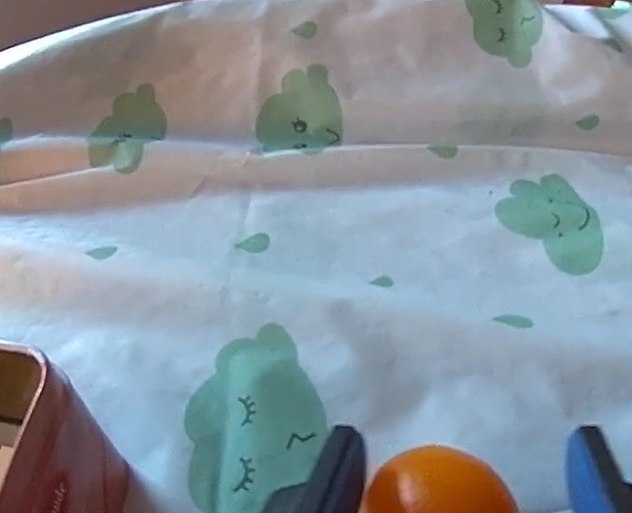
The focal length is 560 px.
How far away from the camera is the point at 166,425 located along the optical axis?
0.520ft

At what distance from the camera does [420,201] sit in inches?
9.06

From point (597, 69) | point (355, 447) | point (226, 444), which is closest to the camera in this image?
point (355, 447)

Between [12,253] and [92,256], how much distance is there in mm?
50

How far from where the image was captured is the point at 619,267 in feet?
0.62

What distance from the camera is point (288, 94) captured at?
0.28 metres

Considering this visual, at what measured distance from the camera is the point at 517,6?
0.28 metres

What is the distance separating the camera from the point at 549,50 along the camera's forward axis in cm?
26.5

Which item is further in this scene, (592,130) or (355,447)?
(592,130)

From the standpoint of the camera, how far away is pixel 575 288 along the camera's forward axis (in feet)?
0.60

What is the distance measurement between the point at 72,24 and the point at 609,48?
1423 mm

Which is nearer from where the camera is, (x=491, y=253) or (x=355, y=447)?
(x=355, y=447)

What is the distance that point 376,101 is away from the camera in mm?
270

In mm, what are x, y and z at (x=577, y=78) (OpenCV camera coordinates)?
(132, -98, 259)

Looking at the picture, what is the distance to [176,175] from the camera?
0.25 m

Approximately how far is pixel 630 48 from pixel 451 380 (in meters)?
0.23

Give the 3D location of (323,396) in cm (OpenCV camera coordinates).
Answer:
(0.1, 4.1, 16.0)

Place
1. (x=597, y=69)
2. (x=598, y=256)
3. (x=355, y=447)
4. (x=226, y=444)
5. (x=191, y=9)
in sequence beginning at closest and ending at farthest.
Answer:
1. (x=355, y=447)
2. (x=226, y=444)
3. (x=598, y=256)
4. (x=597, y=69)
5. (x=191, y=9)

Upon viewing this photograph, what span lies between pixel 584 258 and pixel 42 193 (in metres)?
0.25

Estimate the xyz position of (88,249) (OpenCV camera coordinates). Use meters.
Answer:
(-0.096, -0.004, 0.219)

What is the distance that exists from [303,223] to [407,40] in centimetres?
12.3

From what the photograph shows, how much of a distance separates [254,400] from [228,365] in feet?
0.05

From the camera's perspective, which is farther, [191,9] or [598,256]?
[191,9]
